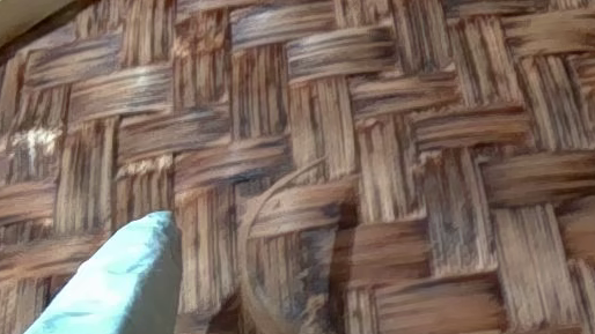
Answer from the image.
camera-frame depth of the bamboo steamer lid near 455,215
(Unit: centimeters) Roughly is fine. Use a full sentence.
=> The camera is separated from the bamboo steamer lid near 455,215 by 14cm.
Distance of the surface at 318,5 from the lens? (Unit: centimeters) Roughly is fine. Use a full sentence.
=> Looking through the camera, the surface at 318,5 is about 17cm away.
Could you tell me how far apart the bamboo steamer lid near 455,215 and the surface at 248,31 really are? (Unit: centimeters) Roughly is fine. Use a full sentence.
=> In the real scene, the bamboo steamer lid near 455,215 and the surface at 248,31 are separated by 6cm, point to point.
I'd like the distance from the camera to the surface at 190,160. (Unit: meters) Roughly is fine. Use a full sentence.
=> Relative to the camera, the surface at 190,160 sits at a depth of 0.16m.
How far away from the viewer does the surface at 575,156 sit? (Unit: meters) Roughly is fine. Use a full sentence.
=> The surface at 575,156 is at a depth of 0.14m.
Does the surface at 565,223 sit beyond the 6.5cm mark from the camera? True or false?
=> True.
